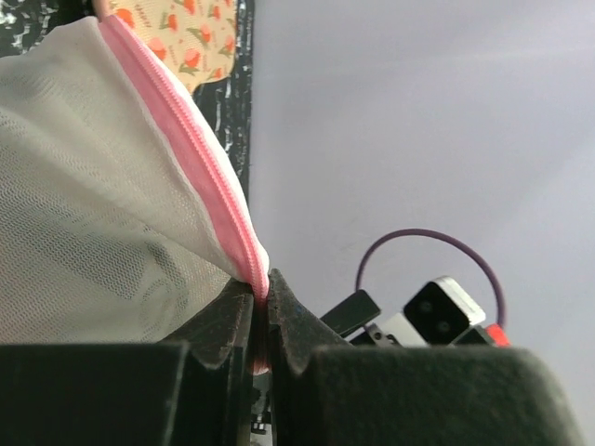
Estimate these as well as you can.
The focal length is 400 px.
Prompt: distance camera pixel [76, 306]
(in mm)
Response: Pixel [76, 306] sits about 143 millimeters away.

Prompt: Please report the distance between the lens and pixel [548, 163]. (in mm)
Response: It's 696 millimeters away.

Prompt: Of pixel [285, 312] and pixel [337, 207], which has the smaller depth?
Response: pixel [285, 312]

